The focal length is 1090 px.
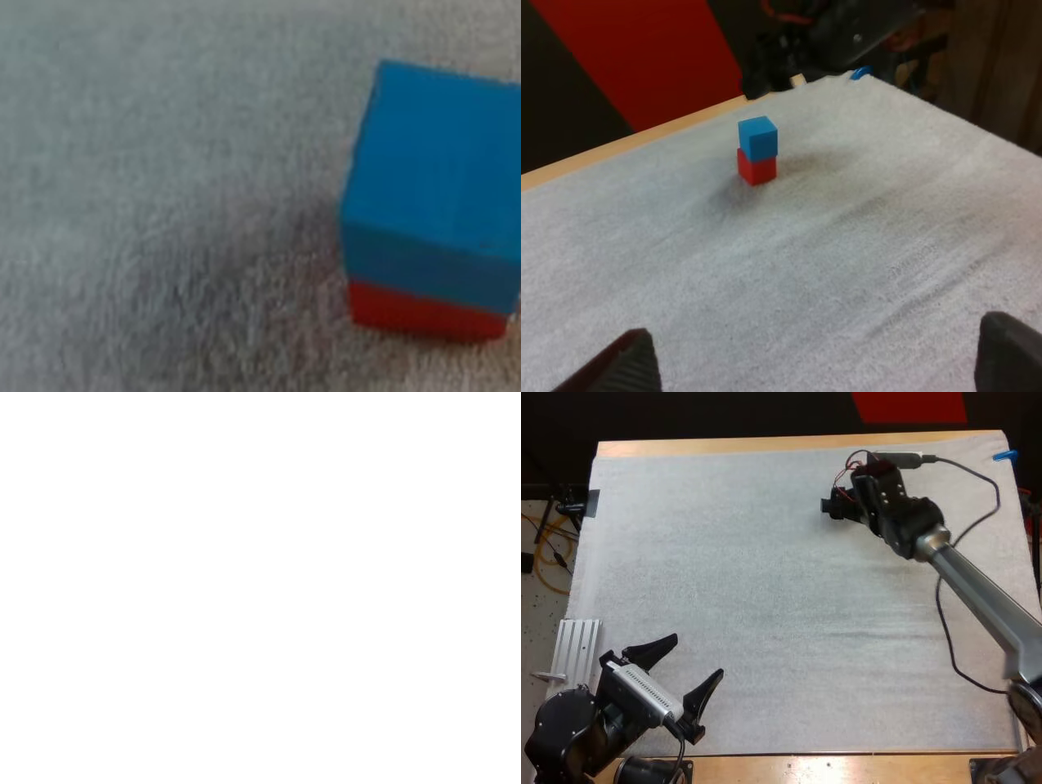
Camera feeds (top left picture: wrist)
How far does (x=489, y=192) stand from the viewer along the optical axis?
0.230 meters

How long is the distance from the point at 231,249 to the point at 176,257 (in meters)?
0.016

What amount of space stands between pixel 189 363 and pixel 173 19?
11.1 centimetres

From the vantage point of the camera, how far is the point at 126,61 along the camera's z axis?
34.0cm

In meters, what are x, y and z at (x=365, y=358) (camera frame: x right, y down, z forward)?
(0.028, 0.043, 0.297)

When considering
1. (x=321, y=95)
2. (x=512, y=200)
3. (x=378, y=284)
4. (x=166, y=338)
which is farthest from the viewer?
(x=321, y=95)

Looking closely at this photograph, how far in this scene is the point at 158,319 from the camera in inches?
12.10

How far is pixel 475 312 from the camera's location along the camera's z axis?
0.876ft

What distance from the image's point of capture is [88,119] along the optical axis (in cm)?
33.4

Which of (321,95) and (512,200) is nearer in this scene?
(512,200)

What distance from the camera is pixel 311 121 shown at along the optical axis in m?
0.325

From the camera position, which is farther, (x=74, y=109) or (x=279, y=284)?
(x=74, y=109)

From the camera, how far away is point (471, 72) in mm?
326

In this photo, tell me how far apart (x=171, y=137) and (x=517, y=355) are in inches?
4.56

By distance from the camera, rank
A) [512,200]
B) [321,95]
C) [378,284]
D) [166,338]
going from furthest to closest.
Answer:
[321,95] > [166,338] > [378,284] > [512,200]

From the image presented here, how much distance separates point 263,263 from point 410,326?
45 millimetres

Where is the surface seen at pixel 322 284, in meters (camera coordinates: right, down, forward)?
(0.017, 0.025, 0.306)

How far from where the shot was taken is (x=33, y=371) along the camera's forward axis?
306mm

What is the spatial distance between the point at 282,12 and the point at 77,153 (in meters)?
0.078

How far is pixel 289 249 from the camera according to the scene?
0.311m

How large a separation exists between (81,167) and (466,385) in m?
0.127

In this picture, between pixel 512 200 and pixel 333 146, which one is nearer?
pixel 512 200

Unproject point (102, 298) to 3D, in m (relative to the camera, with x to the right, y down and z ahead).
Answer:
(-0.045, 0.029, 0.312)
